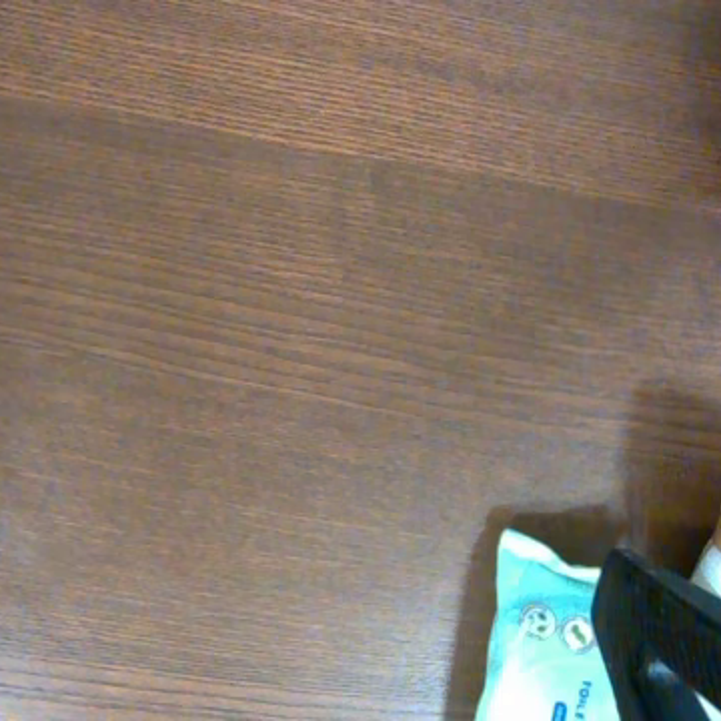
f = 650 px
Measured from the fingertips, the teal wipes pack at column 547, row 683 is 22.2 centimetres away.
